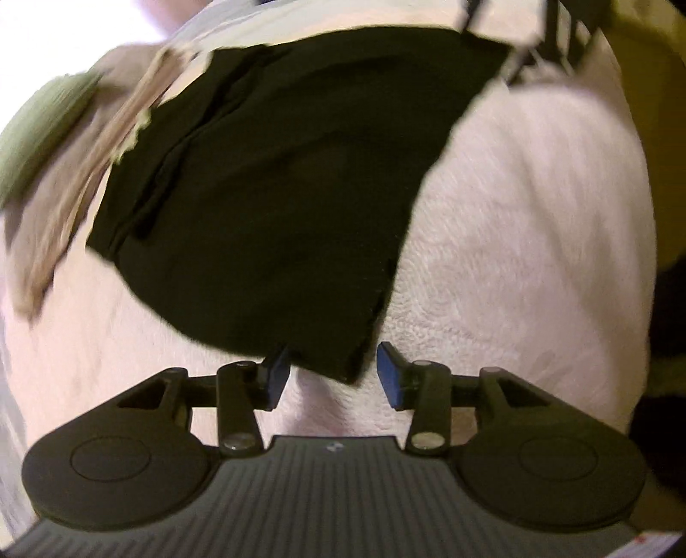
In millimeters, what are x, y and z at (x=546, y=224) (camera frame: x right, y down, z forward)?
(118, -33, 159)

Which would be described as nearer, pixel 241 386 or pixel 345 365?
pixel 241 386

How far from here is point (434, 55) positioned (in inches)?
8.79

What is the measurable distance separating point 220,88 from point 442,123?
0.950 feet

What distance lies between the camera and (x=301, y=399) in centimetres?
17.8

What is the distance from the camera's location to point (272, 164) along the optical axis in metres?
0.23

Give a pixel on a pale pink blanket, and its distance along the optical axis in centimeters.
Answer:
[527,241], 16.0 centimeters

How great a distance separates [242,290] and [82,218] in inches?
24.07

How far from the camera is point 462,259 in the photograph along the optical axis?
0.17 metres

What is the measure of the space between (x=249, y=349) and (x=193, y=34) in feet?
3.91

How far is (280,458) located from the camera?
0.193 feet

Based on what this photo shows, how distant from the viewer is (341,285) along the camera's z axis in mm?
181

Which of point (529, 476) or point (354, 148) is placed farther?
point (354, 148)

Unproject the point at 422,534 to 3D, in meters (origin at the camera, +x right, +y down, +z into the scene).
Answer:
(0.013, 0.042, 0.039)

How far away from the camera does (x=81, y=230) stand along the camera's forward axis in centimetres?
50.2

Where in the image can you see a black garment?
(274, 206)

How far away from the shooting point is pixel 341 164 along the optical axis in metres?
0.21

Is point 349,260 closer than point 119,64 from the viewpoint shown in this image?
Yes

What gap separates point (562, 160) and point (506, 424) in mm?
188
